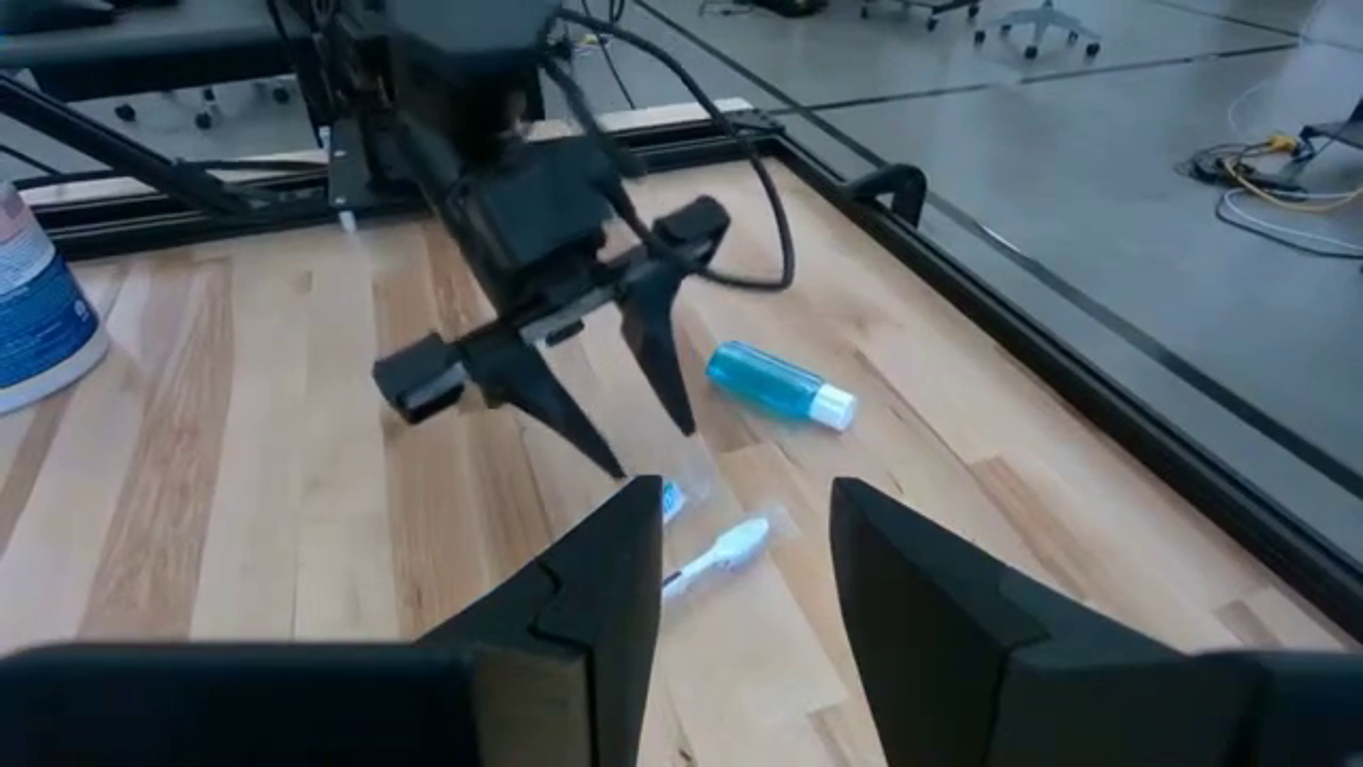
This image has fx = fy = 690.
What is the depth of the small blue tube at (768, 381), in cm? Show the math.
True span ≈ 9.3 cm
Edges: (711, 356), (850, 417)
Span in the image = √((850 - 711)² + (417 - 356)²) = 152 px
Distance from the camera = focal length · true span / span in the image = 690 · 9.3 / 152 = 42.2 cm
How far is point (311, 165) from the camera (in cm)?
66.4
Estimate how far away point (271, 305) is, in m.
0.51
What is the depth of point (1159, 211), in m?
2.61
